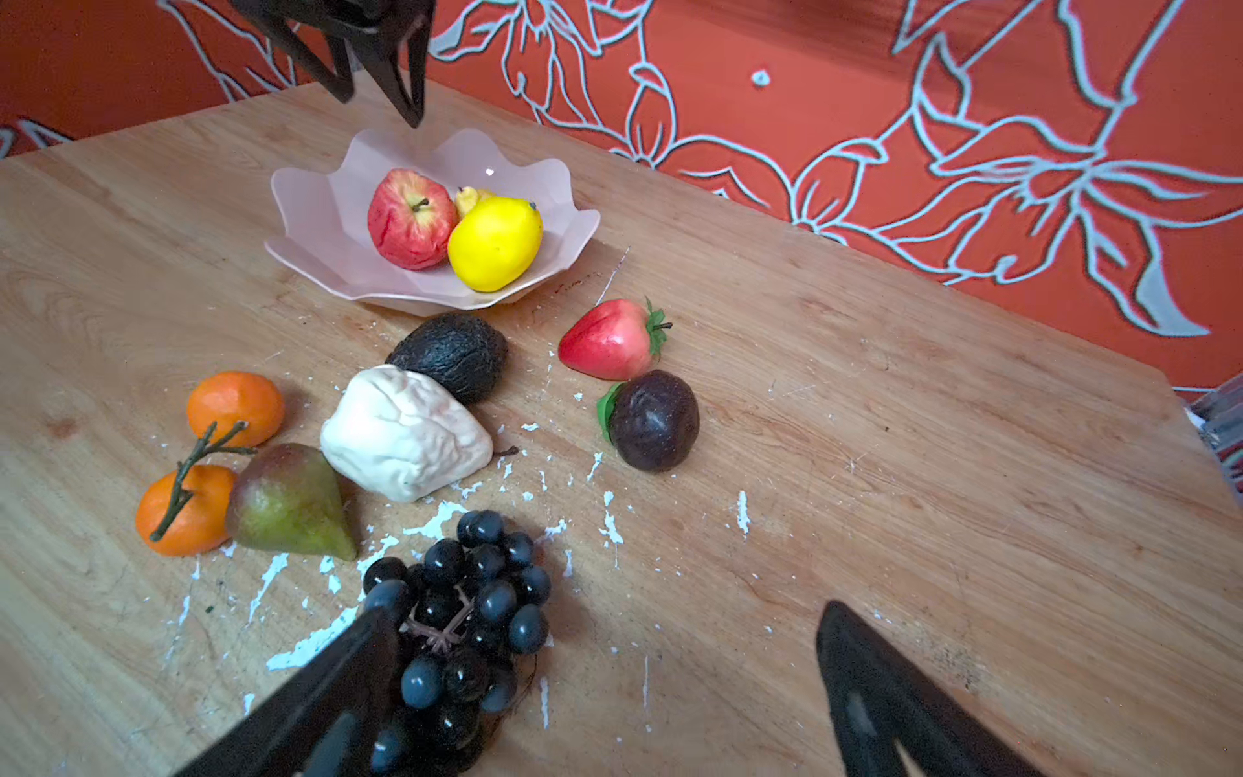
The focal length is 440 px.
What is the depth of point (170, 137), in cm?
48.4
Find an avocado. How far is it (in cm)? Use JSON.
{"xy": [450, 355], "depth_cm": 27.7}
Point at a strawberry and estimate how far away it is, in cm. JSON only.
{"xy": [608, 339], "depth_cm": 32.2}
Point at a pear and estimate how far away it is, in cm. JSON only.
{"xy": [290, 500], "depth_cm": 21.0}
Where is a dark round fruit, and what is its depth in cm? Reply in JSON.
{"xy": [654, 421], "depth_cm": 26.4}
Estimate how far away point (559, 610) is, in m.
0.238
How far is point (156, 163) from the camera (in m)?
0.449
